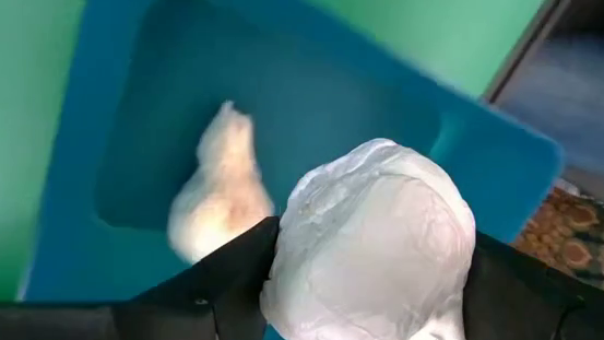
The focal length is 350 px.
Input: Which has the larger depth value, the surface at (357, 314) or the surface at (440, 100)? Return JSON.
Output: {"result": "surface at (440, 100)"}
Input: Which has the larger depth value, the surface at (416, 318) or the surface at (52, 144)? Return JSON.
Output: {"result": "surface at (52, 144)"}
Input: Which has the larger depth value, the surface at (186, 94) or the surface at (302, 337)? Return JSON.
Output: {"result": "surface at (186, 94)"}
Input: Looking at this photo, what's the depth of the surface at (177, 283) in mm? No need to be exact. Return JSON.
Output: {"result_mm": 64}
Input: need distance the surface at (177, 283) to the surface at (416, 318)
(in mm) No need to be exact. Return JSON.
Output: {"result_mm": 51}
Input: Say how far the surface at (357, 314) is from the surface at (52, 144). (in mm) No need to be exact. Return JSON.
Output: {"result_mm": 138}
